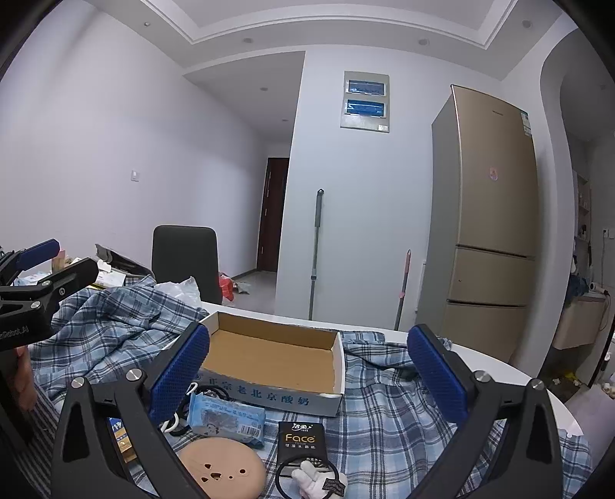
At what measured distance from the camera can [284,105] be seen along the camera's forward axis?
2557 millimetres

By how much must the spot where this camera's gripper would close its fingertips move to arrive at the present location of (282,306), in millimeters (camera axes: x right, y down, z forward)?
(-164, 304, 1455)

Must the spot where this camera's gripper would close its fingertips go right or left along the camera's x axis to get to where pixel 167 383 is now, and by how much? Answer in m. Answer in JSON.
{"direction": "left", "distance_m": 0.052}

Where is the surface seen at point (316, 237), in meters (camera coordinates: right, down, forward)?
(0.067, -0.120, 1.486)

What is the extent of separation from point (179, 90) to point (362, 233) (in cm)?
221.6

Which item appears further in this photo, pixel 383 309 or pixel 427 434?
pixel 383 309

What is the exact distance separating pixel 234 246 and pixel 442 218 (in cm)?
304.2

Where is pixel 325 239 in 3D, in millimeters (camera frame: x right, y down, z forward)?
(121, -107, 1494)

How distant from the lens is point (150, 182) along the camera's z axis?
1.696m

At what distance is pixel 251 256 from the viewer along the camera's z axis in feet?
13.750

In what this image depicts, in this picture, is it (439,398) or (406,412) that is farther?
(406,412)

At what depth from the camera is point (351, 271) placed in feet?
4.839

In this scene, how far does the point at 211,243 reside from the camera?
3.825 feet

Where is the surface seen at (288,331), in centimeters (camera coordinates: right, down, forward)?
(-3.2, 13.9, 42.3)

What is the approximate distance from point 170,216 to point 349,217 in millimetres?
1736

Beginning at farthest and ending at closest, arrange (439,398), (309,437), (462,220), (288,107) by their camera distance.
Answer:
(288,107) > (462,220) > (309,437) > (439,398)

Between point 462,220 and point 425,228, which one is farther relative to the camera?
point 425,228

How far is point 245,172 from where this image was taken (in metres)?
3.472

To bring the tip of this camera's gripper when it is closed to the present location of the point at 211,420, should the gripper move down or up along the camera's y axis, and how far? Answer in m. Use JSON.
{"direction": "down", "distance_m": 0.122}

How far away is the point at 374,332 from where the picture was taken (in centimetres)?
50.8

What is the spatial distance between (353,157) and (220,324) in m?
1.333

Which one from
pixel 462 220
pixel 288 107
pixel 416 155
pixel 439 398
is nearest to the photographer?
pixel 439 398

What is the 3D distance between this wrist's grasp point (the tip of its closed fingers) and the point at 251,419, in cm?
15.1

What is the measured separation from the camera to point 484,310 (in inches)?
33.97

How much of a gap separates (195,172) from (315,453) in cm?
273.0

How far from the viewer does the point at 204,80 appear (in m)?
1.799

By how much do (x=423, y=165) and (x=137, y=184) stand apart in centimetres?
218.7
